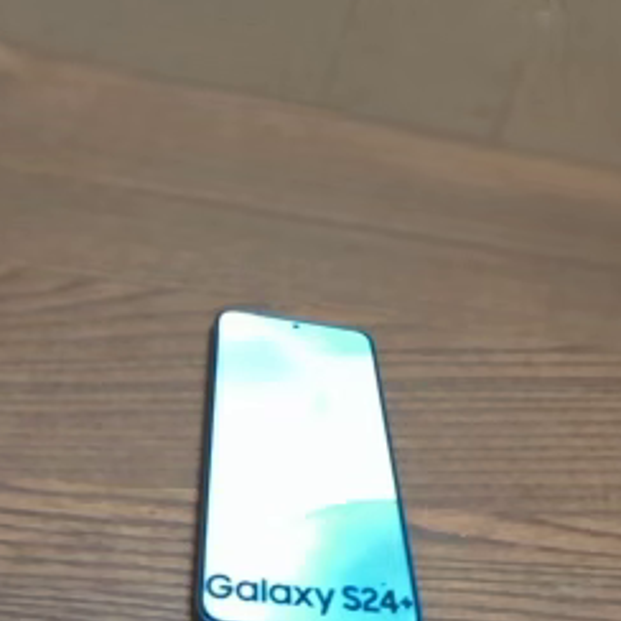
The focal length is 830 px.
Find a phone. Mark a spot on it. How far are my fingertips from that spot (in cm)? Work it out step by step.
Where the fingertips would meet: pixel (339, 523), depth ~ 9.5 cm
Phone: pixel (304, 530), depth ~ 29.3 cm
Ahead = object depth - fingertip depth = 29.3 - 9.5 = 19.8 cm
Right of the fingertips ~ -1.5 cm
Down from the fingertips ~ 7.3 cm
Distance = sqrt(ahead**2 + right**2 + down**2) = sqrt(19.8**2 + (-1.5)**2 + 7.3**2) = 21.2 cm
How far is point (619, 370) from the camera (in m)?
0.452
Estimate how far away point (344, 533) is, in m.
0.296
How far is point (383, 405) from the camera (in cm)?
35.9
